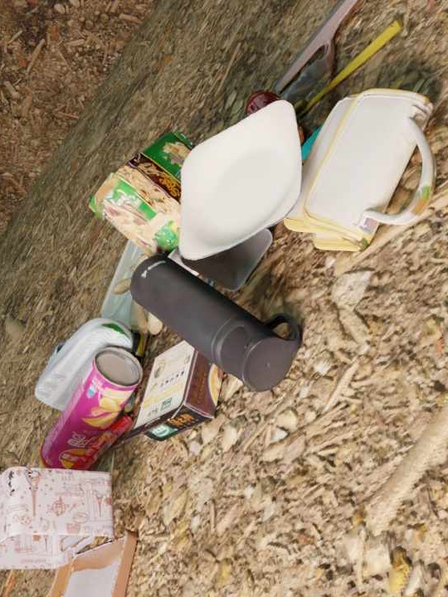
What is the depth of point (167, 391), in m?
0.862
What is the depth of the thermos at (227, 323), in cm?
83.1
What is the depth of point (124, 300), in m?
1.123
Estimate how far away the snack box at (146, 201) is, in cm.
94.4
